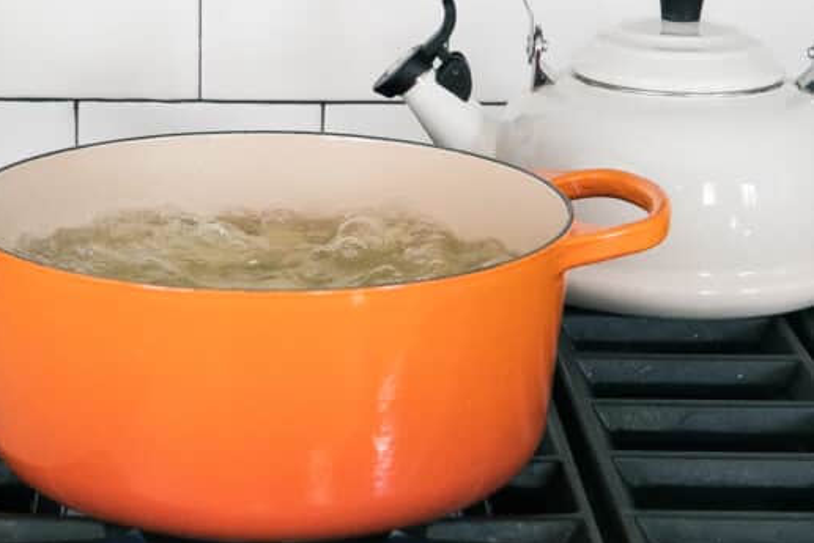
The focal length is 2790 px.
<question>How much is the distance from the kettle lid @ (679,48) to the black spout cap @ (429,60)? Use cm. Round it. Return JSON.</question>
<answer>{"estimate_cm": 13}</answer>
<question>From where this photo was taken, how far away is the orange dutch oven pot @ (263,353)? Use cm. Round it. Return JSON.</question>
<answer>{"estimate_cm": 119}</answer>
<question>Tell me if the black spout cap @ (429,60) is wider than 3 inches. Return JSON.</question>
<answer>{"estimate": false}</answer>
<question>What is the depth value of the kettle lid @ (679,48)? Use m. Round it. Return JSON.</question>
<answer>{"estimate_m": 1.46}</answer>
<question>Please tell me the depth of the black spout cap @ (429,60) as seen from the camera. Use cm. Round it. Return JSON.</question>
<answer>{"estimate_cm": 149}</answer>
